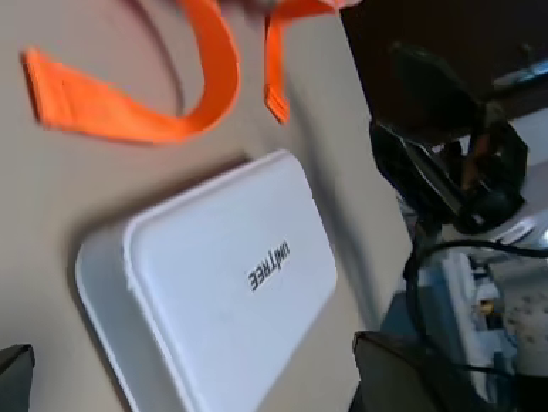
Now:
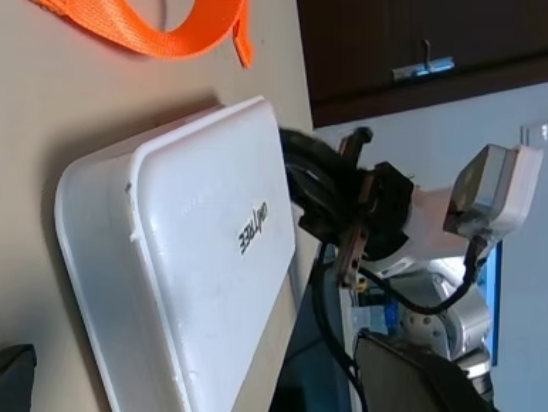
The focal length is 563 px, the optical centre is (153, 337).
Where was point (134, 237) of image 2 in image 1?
[129, 288]
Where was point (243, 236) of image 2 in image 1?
[255, 275]
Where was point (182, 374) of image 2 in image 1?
[182, 387]
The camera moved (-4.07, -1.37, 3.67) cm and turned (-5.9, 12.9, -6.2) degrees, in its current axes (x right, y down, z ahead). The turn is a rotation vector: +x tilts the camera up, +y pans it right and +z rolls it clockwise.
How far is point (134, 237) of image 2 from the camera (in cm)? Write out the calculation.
In image 1: (129, 288)
Lens distortion: small
Corrected for the turn = (129, 288) rotated by (5.9, -12.9, 6.2) degrees = (6, 216)
Shift in x = 6 − 134 = -128 px
Pixels from centre = 6 − 153 = -147 px
Depth = (focal length × move right − pixels from centre × move ahead) ÷ shift = (563 × (-4.07) − (-147) × 3.67) ÷ (-128) = (-2291.41 − (-539.49)) ÷ (-128) = -1751.92 ÷ (-128) = 13.7 cm
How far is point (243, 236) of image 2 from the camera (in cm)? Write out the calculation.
In image 1: (255, 275)
Lens distortion: small
Corrected for the turn = (255, 275) rotated by (5.9, -12.9, 6.2) degrees = (137, 221)
Shift in x = 137 − 243 = -106 px
Pixels from centre = 137 − 153 = -16 px
Depth = (focal length × move right − pixels from centre × move ahead) ÷ shift = (563 × (-4.07) − (-16) × 3.67) ÷ (-106) = (-2291.41 − (-58.72)) ÷ (-106) = -2232.69 ÷ (-106) = 21.1 cm
